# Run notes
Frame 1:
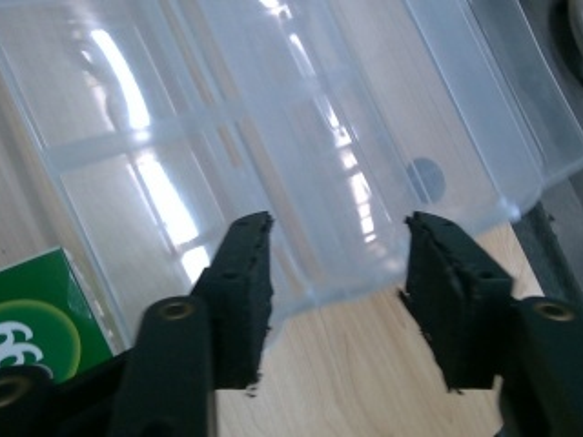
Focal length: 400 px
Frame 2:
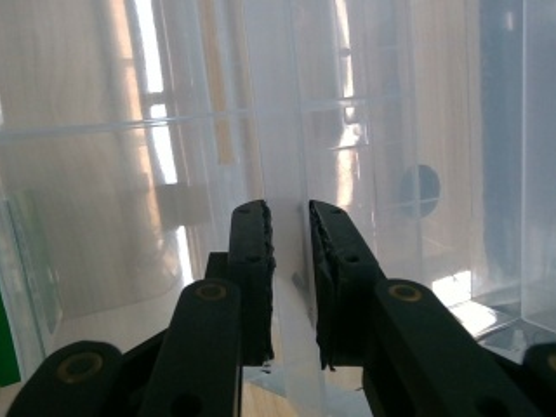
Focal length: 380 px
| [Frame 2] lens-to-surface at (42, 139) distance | 0.224 m |
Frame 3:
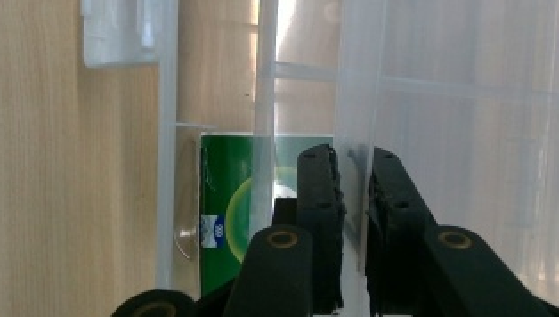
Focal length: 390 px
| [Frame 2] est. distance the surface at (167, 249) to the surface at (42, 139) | 0.103 m |
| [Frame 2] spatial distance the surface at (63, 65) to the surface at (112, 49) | 0.031 m |
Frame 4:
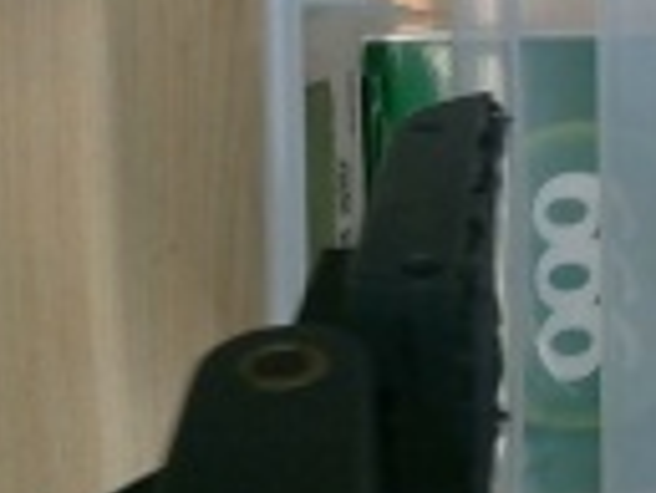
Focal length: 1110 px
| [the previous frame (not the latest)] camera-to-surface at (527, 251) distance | 0.223 m |
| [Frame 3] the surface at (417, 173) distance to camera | 0.193 m |
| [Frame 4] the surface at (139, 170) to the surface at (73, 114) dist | 0.019 m |
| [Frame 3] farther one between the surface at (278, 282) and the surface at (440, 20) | the surface at (440, 20) |
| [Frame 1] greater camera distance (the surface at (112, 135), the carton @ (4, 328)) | the surface at (112, 135) |
